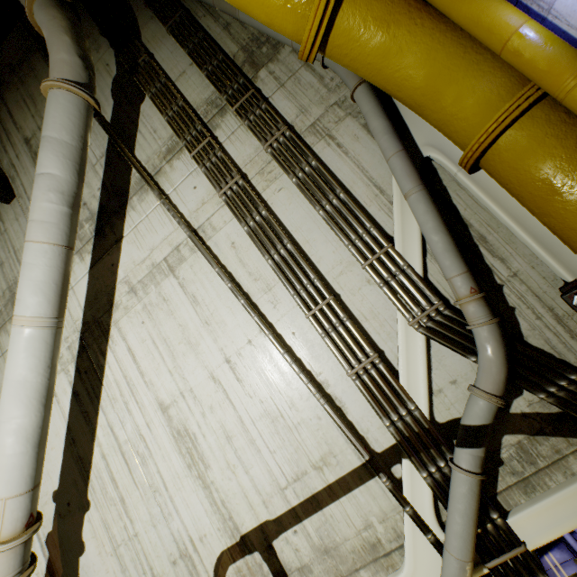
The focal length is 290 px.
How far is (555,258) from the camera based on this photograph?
2.93m

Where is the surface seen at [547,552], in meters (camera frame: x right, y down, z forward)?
(9.15, 9.30, 10.18)

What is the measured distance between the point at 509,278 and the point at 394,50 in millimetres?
2564

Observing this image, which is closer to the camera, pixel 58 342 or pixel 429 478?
pixel 429 478

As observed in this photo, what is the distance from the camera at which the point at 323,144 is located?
12.8 ft

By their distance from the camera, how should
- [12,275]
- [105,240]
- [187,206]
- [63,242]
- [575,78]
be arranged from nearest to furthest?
[575,78] < [63,242] < [187,206] < [105,240] < [12,275]

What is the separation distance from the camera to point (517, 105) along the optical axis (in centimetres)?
236

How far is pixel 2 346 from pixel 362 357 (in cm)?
656

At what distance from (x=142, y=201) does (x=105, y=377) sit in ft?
9.50

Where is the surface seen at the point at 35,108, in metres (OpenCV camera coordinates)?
(-5.10, -3.62, 5.81)

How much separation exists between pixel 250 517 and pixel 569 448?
362 centimetres

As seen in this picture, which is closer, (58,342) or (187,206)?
(58,342)

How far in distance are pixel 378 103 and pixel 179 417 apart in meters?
4.84

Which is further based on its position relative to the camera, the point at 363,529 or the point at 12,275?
the point at 12,275

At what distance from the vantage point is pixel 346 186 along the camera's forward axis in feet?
12.3

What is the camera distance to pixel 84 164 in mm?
3902

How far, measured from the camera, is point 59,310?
369 centimetres

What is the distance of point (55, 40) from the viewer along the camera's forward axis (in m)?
3.74

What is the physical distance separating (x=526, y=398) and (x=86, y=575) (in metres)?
6.50

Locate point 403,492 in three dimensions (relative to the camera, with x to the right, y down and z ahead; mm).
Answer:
(1243, 2208, 3119)

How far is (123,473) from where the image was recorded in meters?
4.32

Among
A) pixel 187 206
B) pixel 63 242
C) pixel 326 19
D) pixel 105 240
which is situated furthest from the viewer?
pixel 105 240

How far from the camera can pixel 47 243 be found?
3562 millimetres
